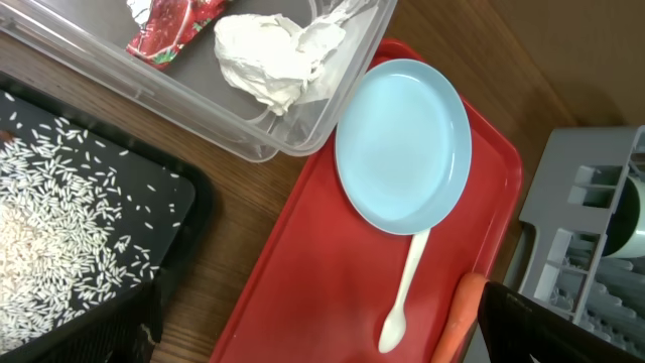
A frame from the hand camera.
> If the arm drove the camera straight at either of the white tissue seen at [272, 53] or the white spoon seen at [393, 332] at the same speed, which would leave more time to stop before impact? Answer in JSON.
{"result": "the white spoon"}
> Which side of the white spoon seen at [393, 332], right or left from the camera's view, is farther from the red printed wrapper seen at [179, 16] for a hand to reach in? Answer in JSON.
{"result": "right"}
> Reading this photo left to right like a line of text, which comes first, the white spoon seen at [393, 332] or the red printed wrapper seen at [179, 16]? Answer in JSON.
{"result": "the red printed wrapper"}
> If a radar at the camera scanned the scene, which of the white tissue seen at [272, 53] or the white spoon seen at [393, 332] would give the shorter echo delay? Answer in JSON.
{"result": "the white tissue"}
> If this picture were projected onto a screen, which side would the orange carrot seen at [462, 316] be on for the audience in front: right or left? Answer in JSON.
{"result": "right"}
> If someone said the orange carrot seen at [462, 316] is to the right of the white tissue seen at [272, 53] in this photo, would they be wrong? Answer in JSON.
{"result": "no"}
